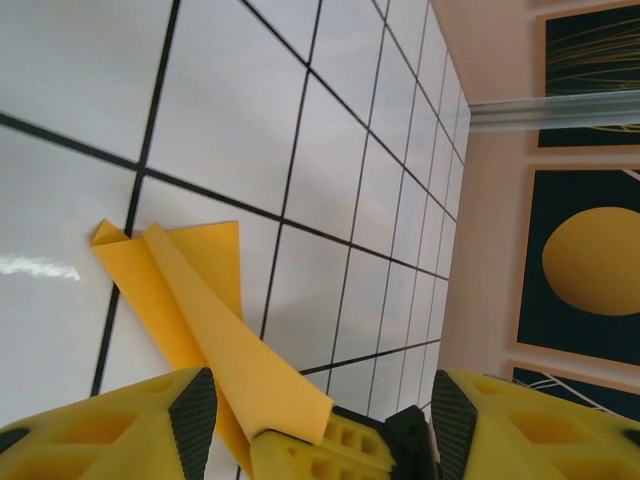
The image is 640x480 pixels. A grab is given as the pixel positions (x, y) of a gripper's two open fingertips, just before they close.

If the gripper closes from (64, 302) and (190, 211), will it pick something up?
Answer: No

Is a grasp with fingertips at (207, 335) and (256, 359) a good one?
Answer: No

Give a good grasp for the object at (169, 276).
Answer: [[204, 381], [258, 321]]

